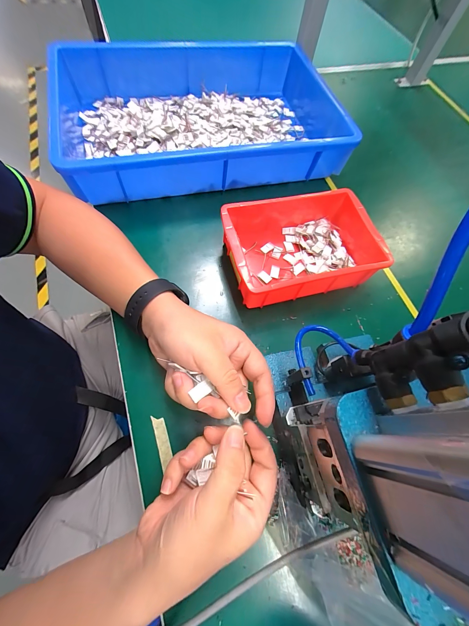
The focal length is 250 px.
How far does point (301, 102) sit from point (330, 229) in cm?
30.7

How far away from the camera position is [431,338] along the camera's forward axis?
0.320ft

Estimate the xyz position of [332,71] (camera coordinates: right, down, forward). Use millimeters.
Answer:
(212, -522, 550)

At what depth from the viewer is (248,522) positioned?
0.193 m

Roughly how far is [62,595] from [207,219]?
0.422 meters

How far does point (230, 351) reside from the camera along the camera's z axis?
0.754ft

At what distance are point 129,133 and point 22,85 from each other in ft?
7.897

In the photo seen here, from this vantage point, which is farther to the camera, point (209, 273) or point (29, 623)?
point (209, 273)

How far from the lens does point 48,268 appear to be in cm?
104.0

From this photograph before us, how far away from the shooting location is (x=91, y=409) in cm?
43.8

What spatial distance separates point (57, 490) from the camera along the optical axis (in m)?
0.363

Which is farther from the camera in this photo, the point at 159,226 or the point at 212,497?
the point at 159,226

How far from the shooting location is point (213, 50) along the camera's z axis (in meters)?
0.419

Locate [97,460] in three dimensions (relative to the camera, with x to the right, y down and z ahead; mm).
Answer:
(-226, 242, 419)

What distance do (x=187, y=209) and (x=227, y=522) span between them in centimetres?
38.5

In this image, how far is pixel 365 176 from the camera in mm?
477

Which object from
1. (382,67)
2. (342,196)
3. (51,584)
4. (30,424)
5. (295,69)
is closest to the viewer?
(51,584)

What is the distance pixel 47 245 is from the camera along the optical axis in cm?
28.2

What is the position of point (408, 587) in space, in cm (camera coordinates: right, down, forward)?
(6.9, 10.8, 10.0)

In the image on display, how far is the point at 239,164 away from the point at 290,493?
1.329 ft

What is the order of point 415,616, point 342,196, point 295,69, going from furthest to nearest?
point 295,69 > point 342,196 > point 415,616

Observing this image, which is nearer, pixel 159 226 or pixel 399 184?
pixel 159 226

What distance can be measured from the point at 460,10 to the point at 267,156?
1.577 ft
